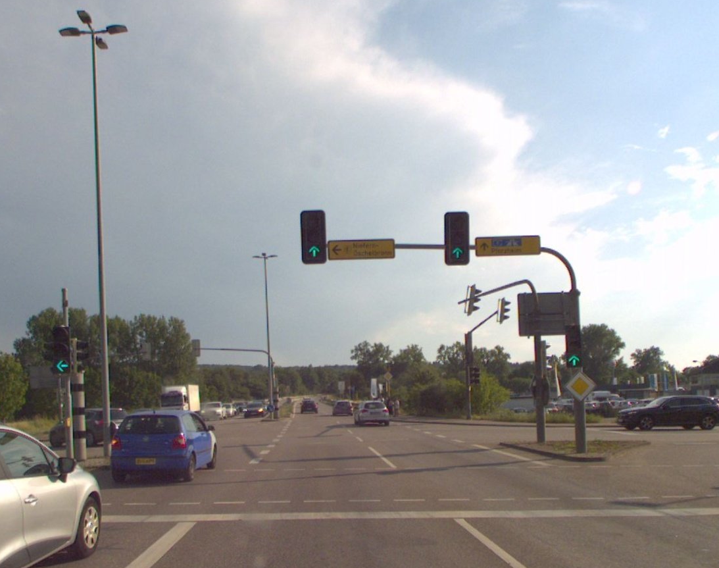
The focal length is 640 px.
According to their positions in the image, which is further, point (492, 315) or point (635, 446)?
point (492, 315)

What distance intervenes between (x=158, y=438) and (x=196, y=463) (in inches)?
49.7

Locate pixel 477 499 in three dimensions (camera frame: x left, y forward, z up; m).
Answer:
(-1.80, 9.58, -3.25)

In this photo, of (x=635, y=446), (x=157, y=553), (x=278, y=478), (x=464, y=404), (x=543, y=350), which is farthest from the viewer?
(x=464, y=404)

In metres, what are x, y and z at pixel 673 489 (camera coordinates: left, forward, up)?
(-5.15, 10.54, -3.35)

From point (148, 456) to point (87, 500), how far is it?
18.2 feet

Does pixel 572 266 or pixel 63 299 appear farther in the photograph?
pixel 572 266

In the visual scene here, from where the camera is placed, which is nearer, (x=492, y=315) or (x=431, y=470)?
(x=431, y=470)

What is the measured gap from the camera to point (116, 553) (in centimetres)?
608

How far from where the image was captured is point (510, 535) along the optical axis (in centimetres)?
687

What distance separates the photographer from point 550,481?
11.8 metres

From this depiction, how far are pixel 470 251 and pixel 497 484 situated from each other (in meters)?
7.24

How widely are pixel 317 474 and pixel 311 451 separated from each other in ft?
20.5

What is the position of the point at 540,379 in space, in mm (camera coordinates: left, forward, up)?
(-5824, 21072, -3108)

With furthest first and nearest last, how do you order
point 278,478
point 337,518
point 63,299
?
point 63,299, point 278,478, point 337,518

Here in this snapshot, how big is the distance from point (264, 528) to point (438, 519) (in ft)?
7.29

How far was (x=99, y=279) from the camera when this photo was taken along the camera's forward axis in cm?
1759

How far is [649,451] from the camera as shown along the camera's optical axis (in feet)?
59.8

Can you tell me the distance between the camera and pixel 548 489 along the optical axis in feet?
35.3

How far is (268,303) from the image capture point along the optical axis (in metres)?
47.7

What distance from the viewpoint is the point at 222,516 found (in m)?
8.17

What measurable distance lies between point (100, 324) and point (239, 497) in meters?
9.48

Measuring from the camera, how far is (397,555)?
235 inches
